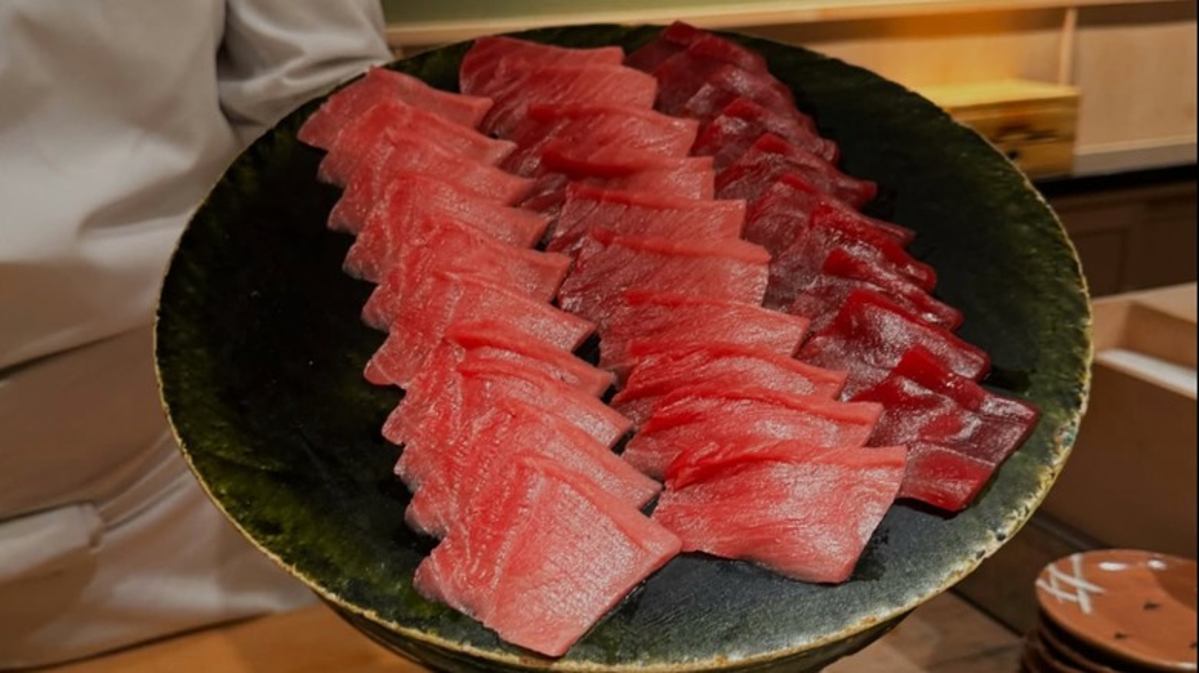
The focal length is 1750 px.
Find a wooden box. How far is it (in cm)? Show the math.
Pixel: (1018, 119)
Edges: (923, 88), (1073, 142)
Size in pixels = √((1073 − 923)² + (142 − 88)²) = 159 px
True size ≈ 13.0 cm
Distance from the camera = focal length × true size / size in pixels = 1750 × 13.0 / 159 = 143.1 cm
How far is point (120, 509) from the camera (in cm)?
104.3
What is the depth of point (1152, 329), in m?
1.399
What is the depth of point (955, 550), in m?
0.839
